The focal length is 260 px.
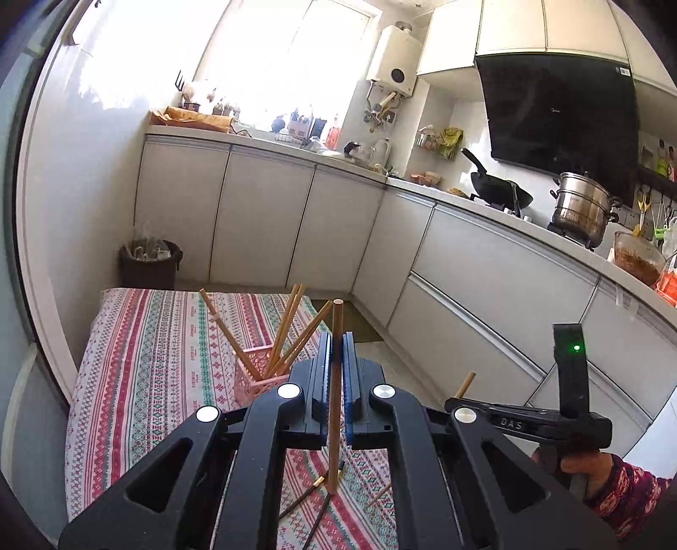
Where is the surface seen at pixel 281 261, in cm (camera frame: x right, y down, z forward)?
(-28.0, -8.1, 126.7)

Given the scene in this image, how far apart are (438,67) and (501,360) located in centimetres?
157.5

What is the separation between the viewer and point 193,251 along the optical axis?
105.1cm

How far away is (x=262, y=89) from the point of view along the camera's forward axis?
135.7 cm

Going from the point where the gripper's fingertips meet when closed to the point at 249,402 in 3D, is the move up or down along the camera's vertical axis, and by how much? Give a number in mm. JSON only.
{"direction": "down", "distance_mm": 158}

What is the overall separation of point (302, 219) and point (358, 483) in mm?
1098

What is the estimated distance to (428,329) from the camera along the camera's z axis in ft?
3.263

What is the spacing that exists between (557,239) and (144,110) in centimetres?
144.5

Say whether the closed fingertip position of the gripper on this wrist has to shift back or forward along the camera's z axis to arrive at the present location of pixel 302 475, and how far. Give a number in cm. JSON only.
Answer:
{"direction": "forward", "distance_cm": 16.8}

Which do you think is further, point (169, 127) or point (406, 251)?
point (406, 251)

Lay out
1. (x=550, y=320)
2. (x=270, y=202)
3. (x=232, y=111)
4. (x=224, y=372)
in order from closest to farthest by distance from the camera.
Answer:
(x=224, y=372) < (x=550, y=320) < (x=270, y=202) < (x=232, y=111)

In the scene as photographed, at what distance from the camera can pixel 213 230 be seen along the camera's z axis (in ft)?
3.456

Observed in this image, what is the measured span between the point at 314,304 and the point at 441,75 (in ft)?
5.220

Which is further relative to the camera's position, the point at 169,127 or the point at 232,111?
the point at 232,111

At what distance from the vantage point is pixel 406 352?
1.121 meters

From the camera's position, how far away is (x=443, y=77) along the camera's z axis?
1159 mm

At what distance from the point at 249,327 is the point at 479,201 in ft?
3.640

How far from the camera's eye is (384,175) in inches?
54.79

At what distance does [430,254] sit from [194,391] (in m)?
0.951

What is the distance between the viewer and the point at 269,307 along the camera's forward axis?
0.696 metres

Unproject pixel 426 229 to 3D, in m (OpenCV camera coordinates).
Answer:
(0.374, -0.205, 1.047)

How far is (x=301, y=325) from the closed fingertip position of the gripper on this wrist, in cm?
55.2

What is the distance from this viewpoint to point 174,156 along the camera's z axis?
835mm

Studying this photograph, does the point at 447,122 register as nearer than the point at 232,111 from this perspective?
No

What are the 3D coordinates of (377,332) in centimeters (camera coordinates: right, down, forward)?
(20.5, 28.7, 134.1)

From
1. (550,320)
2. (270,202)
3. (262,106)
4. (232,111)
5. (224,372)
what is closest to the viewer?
(224,372)

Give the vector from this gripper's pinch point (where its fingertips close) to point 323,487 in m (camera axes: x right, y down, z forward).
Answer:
(-0.021, 0.266, 0.155)
